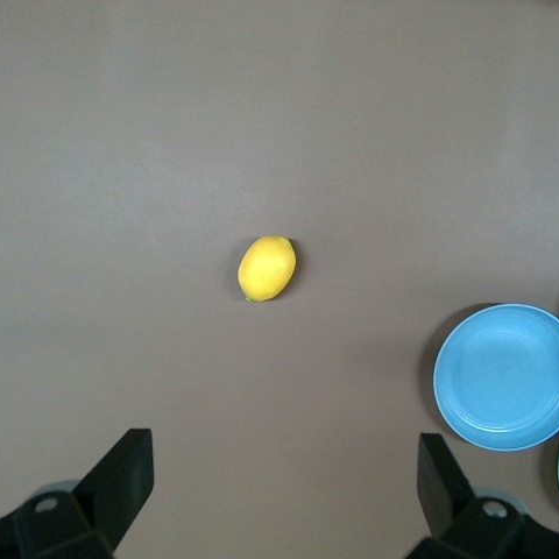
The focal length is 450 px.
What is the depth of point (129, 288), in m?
0.592
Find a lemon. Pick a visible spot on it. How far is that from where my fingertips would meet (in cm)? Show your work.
Where the fingertips would meet: pixel (286, 455), depth ~ 16.4 cm
Lemon: pixel (268, 262), depth ~ 53.1 cm
Forward = object depth - fingertip depth = 53.1 - 16.4 = 36.7 cm
Right of the fingertips ~ -4.4 cm
Down from the fingertips ~ -8.8 cm
Distance = sqrt(forward**2 + right**2 + down**2) = sqrt(36.7**2 + (-4.4)**2 + (-8.8)**2) = 38.0 cm
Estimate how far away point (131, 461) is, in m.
0.132
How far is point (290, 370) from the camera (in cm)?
59.8
